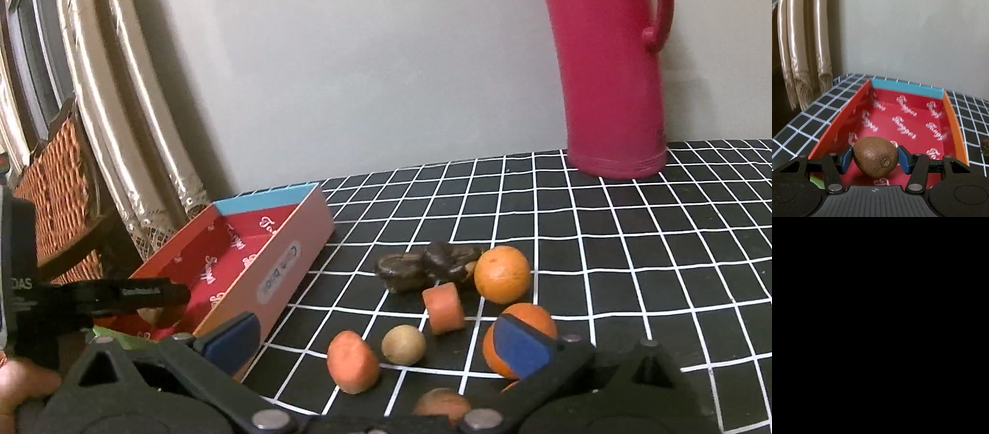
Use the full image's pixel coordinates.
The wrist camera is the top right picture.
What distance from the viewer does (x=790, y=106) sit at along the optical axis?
1.794 ft

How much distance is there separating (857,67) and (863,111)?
311mm

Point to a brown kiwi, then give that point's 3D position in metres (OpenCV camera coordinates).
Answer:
(875, 157), at (-0.004, 0.045, 0.120)

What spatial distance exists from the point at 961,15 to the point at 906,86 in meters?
0.332

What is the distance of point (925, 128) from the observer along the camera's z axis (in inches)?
9.77

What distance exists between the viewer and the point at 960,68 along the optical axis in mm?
394

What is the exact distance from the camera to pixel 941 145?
0.212 m

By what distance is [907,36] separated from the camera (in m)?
0.406

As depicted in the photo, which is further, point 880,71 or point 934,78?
point 880,71

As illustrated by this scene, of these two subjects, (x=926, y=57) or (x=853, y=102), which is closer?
(x=853, y=102)

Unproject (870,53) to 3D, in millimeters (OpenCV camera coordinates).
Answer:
(-37, -207, 479)

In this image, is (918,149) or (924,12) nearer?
(918,149)

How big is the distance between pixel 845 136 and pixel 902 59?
0.356m

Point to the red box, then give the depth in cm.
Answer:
(955, 127), 17.7 cm

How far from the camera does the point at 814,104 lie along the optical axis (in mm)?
302

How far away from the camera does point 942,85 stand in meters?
0.447

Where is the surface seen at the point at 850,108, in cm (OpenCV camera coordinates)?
(-4.8, 0.0, 21.0)

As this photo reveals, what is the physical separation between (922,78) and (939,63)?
0.085m

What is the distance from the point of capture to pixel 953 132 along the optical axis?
182mm
